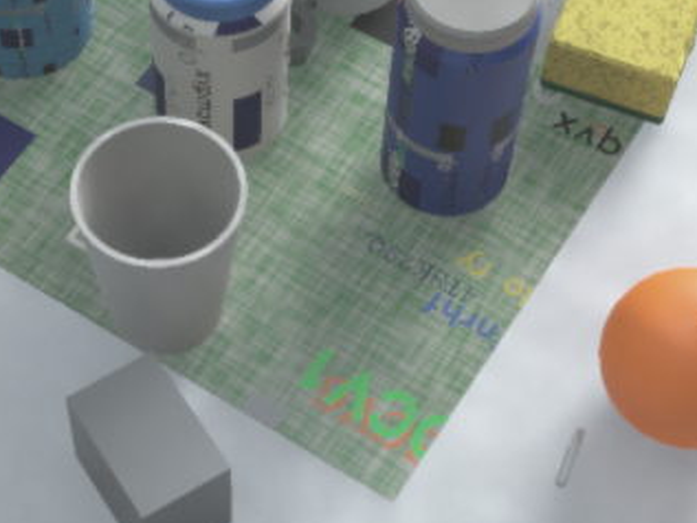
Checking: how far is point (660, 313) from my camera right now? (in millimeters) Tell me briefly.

Point (660, 313) appears at a camera distance of 865 millimeters.

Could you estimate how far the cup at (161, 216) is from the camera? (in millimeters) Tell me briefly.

The depth of the cup at (161, 216) is 918 millimeters.

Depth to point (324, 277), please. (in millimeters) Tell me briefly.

Point (324, 277) lies at roughly 948 millimeters from the camera.

